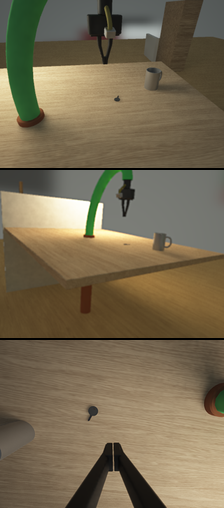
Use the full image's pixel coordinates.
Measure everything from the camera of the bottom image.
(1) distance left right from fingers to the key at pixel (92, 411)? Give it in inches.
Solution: 2.1 inches to the left
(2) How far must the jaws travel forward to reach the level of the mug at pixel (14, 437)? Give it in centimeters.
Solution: 11.1 centimeters
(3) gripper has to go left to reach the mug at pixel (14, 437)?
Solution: yes
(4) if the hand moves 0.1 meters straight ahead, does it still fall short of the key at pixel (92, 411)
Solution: yes
